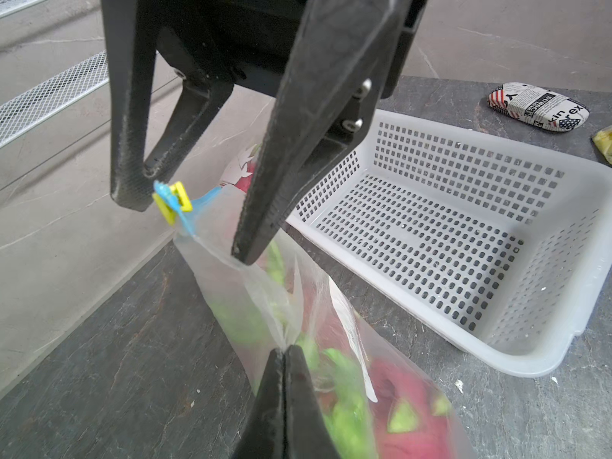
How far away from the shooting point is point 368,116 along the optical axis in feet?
0.34

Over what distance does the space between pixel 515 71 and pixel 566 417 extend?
69.1 centimetres

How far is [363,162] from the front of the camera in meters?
0.51

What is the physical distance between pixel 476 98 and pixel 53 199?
0.86 m

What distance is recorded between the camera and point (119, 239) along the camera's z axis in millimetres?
473

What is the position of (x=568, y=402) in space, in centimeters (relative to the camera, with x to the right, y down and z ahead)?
(25.6, 15.9, 28.1)

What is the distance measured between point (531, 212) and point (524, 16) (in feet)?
1.58

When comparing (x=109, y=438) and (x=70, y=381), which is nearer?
(x=109, y=438)

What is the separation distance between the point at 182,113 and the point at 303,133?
79 mm

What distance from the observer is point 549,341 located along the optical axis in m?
0.22

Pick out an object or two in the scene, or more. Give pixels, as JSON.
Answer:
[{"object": "yellow slider", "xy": [173, 203]}]

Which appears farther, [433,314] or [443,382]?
[443,382]

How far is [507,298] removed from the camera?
337 mm

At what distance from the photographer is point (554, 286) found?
27.0cm

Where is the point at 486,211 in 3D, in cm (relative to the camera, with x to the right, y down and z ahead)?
(27.2, -2.7, 41.4)

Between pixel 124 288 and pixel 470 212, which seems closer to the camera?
pixel 470 212

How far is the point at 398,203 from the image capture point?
46.2cm

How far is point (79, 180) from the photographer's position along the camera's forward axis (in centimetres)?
39.1
